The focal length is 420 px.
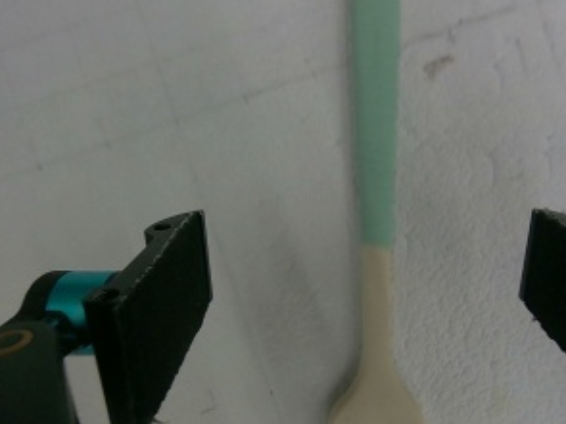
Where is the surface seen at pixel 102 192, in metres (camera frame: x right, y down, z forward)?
(-0.059, -0.006, 0.144)

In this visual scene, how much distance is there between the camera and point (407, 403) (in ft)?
0.452

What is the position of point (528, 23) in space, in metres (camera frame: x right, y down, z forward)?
(0.082, -0.063, 0.132)

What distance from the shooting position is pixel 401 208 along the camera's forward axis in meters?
0.136

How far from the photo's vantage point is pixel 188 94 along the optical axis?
5.55 inches

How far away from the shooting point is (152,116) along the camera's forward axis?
0.142 meters

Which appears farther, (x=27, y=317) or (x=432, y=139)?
(x=432, y=139)

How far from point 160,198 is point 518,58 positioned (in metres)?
0.128

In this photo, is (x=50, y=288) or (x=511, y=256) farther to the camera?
(x=511, y=256)

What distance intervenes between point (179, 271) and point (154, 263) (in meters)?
0.011

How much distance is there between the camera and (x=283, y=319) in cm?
14.0

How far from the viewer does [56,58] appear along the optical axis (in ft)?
0.472

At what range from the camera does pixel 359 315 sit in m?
0.138

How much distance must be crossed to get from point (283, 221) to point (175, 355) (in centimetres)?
6.5

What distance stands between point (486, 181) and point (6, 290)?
0.539 ft

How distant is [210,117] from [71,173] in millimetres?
49

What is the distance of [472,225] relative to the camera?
5.31 inches

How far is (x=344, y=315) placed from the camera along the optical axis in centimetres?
13.9

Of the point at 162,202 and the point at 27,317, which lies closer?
the point at 27,317

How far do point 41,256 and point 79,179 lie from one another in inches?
1.13

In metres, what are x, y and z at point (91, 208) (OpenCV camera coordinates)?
(-0.063, -0.001, 0.144)
